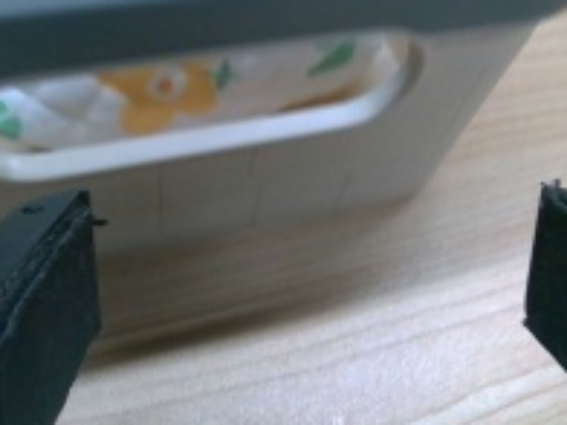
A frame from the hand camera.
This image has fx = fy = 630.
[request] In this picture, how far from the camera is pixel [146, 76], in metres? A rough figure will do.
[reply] 0.14 m
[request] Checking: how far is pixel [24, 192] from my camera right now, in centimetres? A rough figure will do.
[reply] 12 cm
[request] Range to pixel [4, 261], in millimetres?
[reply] 74 mm
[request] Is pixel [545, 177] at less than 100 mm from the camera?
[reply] no
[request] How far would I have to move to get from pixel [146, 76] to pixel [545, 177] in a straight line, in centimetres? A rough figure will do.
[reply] 14 cm
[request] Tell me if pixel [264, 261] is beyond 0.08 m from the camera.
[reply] yes
